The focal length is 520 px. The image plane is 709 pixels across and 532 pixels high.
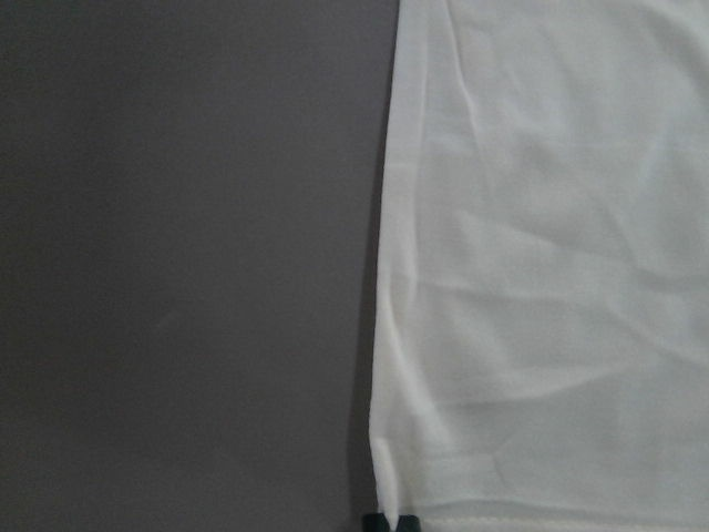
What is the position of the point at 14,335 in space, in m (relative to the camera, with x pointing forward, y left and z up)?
(0.150, 0.099, -0.019)

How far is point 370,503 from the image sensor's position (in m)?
0.159

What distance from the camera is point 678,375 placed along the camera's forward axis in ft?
0.538

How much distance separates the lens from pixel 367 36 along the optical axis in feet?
0.507

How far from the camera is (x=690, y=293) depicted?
0.163 meters

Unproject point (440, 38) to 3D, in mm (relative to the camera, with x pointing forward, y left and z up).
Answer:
(155, -26, 69)

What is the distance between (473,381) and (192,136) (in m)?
0.113

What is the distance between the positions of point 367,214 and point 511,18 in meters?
0.074

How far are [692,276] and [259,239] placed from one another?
13.6cm

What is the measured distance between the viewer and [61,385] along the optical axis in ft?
0.497

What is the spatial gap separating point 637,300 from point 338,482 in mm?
109

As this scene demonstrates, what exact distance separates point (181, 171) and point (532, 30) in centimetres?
11.4

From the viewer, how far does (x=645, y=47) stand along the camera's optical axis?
0.523 feet

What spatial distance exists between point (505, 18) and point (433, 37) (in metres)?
0.023

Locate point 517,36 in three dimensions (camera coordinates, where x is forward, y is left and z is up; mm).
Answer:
(157, -49, 71)

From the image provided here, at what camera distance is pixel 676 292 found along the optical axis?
0.534 feet

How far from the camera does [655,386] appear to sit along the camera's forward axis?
0.164 metres

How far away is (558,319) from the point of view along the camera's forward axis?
16.1 cm
